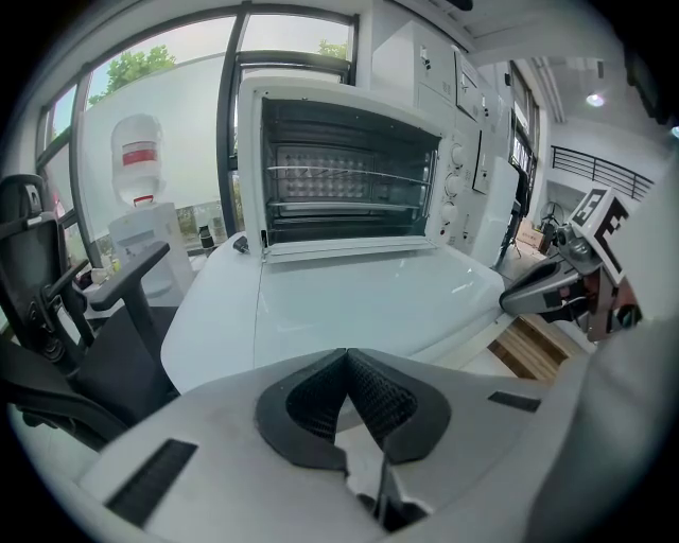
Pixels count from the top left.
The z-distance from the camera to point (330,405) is 7.7 cm.
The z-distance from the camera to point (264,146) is 17.2 cm.
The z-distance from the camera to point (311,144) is 33.1 cm.
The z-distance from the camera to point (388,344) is 14.9 cm.
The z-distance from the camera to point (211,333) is 13.4 cm.
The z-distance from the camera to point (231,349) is 12.4 cm.
